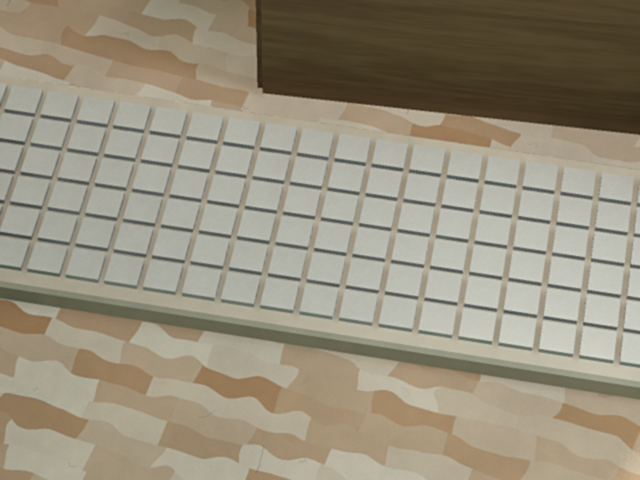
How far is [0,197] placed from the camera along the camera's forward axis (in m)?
0.979

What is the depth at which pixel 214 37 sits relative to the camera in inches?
42.01

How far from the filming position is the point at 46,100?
1.017 meters

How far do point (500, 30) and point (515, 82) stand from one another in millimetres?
39

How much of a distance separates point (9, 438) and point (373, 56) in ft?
0.878

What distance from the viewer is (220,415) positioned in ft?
3.036

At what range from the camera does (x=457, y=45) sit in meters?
0.994

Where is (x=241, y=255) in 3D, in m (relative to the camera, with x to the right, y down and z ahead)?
(-0.038, 0.007, 0.960)

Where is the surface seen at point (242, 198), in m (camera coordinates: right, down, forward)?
(-0.038, -0.021, 0.984)

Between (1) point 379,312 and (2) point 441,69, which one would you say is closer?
(1) point 379,312

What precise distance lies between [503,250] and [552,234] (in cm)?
2.8

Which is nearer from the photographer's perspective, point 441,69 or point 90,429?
point 90,429

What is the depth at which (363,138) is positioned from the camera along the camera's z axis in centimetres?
100.4

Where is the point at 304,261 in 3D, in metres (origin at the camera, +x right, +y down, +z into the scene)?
(-0.007, 0.010, 0.958)

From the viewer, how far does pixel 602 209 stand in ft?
3.212

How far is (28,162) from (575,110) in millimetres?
280

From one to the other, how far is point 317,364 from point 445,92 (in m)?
0.170

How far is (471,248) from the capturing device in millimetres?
967

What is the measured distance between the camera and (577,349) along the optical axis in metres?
0.933

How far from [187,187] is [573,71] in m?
0.202
